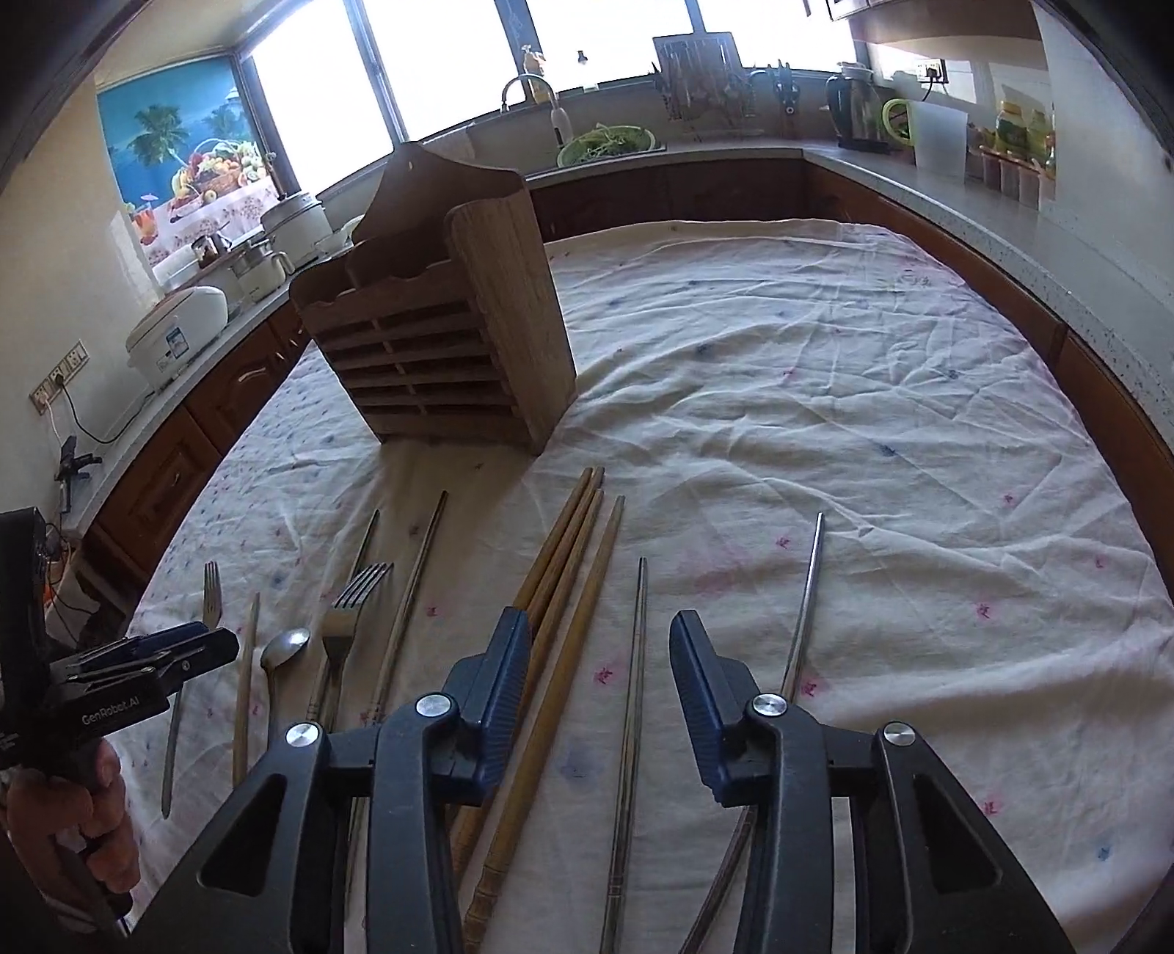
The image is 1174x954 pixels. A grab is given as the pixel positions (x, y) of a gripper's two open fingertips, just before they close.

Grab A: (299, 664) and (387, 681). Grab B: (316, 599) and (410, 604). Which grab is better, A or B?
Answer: B

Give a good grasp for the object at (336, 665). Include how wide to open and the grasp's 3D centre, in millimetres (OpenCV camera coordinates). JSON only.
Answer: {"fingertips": [[303, 638], [415, 591]], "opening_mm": 75, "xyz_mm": [-120, 56, 196]}

